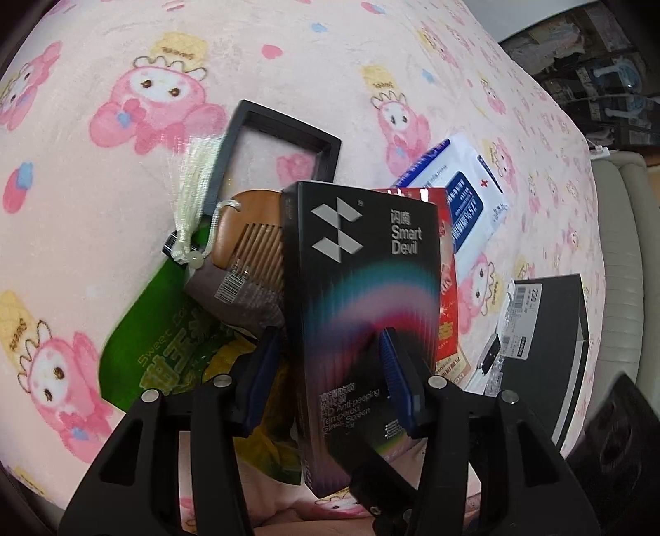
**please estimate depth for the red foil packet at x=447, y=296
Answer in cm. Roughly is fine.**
18 centimeters.

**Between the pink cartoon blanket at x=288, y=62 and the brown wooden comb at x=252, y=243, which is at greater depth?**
The pink cartoon blanket.

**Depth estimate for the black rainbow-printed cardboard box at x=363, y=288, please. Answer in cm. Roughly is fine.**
12 centimeters.

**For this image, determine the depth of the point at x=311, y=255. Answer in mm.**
103 millimeters.

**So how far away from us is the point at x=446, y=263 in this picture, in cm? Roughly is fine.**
18 centimeters.

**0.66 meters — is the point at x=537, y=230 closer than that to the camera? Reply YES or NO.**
YES.

